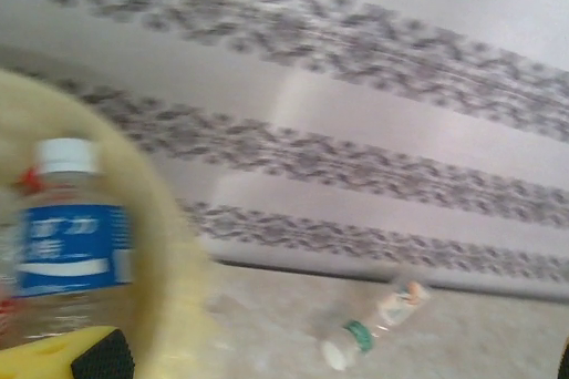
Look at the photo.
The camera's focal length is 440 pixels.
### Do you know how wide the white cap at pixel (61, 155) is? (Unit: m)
0.020 m

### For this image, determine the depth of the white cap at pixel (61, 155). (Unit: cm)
25.0 cm

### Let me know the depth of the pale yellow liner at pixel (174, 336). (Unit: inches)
7.8 in

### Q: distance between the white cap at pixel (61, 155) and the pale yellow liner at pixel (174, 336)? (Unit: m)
0.133 m

